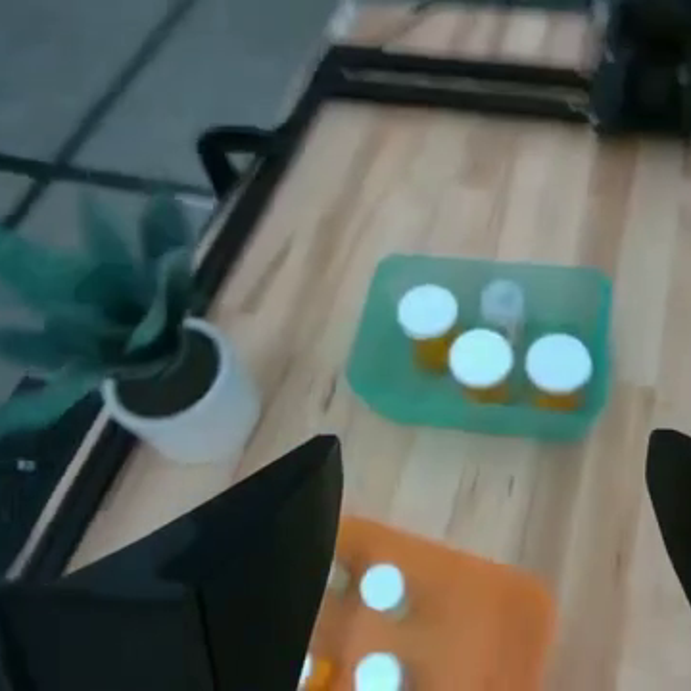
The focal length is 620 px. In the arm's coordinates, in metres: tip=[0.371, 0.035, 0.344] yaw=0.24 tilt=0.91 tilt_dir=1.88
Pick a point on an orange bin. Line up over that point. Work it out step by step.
Orange bin: pixel (469, 642)
Where the gripper would land: (500, 663)
Offset right in the picture ≈ -0.020 m
Offset up in the picture ≈ 0.014 m
Picture right, in the arm's axes = (cos(yaw), sin(yaw)) = (cos(0.24), sin(0.24)) = (0.971, 0.238)
Picture up, in the arm's axes = (-sin(yaw), cos(yaw)) = (-0.238, 0.971)
Move = offset right × picture right + offset up × picture up = -0.020 × (0.971, 0.238) + 0.014 × (-0.238, 0.971) = (-0.023, 0.009) m
Target = tip + move = (0.371, 0.035) + (-0.023, 0.009) = (0.348, 0.044) m
Length of the move = √((-0.023)² + 0.009²) = 0.025 m
Lined up before moving (within 0.02 m)? 0.025 ≥ 0.02, so no
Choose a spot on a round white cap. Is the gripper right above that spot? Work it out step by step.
Round white cap: pixel (557, 356)
Where the gripper would land: (500, 663)
Offset right in the picture ≈ 0.051 m
Offset up in the picture ≈ 0.189 m
Picture right, in the arm's axes = (cos(yaw), sin(yaw)) = (cos(0.24), sin(0.24)) = (0.971, 0.238)
Picture up, in the arm's axes = (-sin(yaw), cos(yaw)) = (-0.238, 0.971)
Move = offset right × picture right + offset up × picture up = 0.051 × (0.971, 0.238) + 0.189 × (-0.238, 0.971) = (0.005, 0.196) m
Target = tip + move = (0.371, 0.035) + (0.005, 0.196) = (0.376, 0.231) m
Length of the move = √(0.005² + 0.196²) = 0.196 m
Lined up (within 0.02 m)? 0.196 ≥ 0.02, so no
